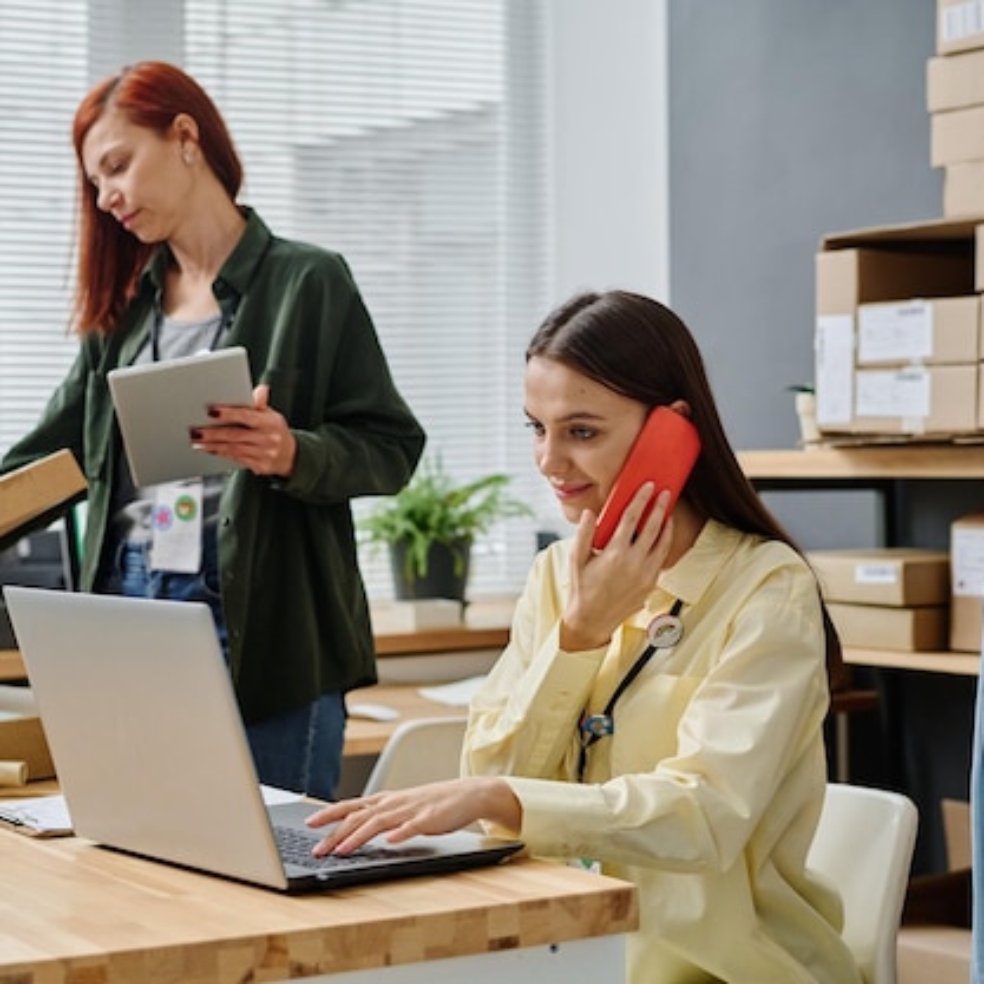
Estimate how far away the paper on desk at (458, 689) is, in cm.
400.8
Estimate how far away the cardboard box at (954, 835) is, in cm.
382.2
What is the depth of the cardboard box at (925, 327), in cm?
339.8
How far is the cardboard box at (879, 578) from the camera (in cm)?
351.8
